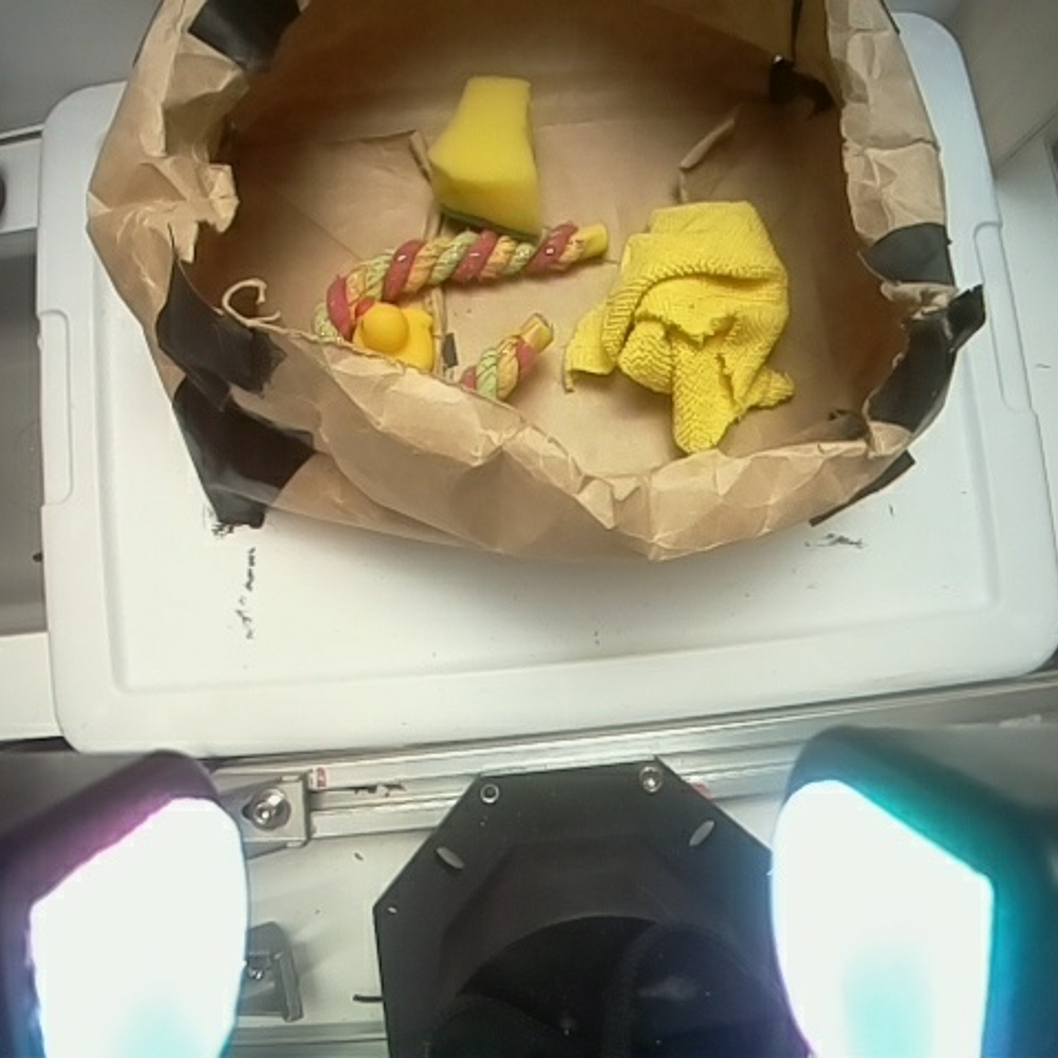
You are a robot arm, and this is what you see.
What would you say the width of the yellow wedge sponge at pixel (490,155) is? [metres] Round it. Approximately 0.04m.
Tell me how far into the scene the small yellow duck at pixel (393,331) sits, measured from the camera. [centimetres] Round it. Close to 27cm.
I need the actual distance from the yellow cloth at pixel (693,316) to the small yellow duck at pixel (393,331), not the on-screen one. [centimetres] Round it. About 11cm.
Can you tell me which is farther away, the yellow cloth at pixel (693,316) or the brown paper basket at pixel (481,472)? The yellow cloth is farther.
